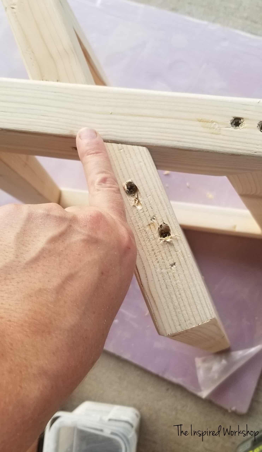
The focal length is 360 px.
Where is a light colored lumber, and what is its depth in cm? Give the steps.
Location: (164, 256)
Edge pixels: (122, 145), (202, 348)
Size in the image = √((202 - 122)² + (348 - 145)²) = 218 px
Actual size ≈ 18.0 cm
Depth = focal length × actual size / size in the image = 360 × 18.0 / 218 = 29.7 cm
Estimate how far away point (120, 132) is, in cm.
29.9
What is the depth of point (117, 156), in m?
0.312
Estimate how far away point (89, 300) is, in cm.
27.2
